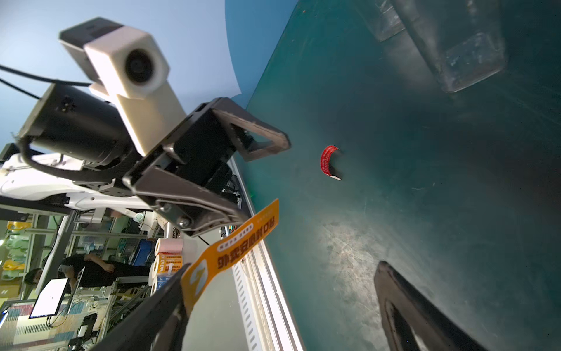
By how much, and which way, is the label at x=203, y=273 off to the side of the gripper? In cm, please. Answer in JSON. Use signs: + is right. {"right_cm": -3.7}
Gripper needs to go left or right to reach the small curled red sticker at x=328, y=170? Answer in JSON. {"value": "right"}
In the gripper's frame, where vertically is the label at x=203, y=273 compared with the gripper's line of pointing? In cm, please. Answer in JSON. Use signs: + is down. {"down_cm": -0.4}
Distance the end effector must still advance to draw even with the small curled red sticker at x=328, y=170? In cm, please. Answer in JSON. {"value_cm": 23.0}
